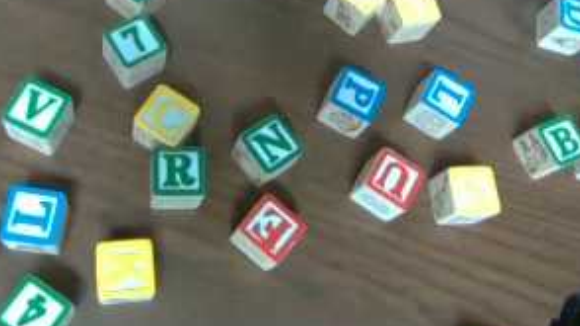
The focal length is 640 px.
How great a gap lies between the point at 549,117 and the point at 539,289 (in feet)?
0.406

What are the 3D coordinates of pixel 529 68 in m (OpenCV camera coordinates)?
(0.176, -0.071, 0.485)

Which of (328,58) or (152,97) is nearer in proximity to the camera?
(152,97)

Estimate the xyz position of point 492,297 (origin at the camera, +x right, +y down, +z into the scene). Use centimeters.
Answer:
(12.5, 8.3, 42.2)

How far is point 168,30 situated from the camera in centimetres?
42.3

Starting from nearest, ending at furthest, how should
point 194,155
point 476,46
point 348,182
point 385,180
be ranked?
point 194,155 → point 385,180 → point 348,182 → point 476,46

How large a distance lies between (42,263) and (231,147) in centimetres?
13.3

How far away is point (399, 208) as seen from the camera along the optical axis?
393mm

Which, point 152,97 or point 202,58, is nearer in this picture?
point 152,97

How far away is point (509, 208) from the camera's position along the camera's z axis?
44.5cm

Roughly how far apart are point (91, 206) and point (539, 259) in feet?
0.946

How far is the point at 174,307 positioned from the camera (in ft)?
1.221

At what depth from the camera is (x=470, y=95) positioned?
42.8cm

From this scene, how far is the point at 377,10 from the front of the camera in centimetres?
45.0

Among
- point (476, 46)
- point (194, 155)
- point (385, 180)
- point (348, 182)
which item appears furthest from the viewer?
point (476, 46)

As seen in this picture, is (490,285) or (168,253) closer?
(168,253)

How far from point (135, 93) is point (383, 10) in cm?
18.3

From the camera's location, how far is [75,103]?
392 mm

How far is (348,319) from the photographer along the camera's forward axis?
1.298 ft

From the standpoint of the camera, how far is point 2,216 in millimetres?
362

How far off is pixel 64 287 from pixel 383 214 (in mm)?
196

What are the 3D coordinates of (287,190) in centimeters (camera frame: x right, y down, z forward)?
(-0.3, 1.7, 41.0)

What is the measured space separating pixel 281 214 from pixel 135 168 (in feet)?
0.311
